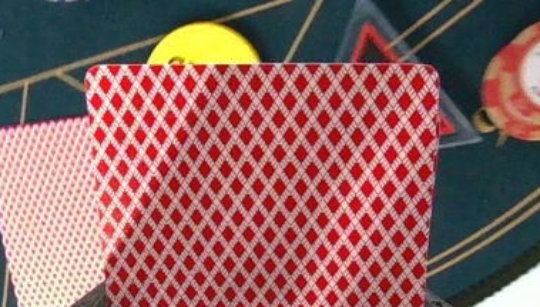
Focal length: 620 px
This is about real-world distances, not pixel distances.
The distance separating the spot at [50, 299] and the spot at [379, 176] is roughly 21.7 cm.
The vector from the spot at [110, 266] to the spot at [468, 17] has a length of 18.1 cm.
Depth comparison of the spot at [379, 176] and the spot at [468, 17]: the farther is the spot at [468, 17].
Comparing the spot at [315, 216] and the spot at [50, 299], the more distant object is the spot at [50, 299].
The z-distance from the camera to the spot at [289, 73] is 11.2 cm.
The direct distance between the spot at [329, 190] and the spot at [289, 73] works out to 2.2 cm.
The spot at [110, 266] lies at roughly 12.1 cm from the camera.
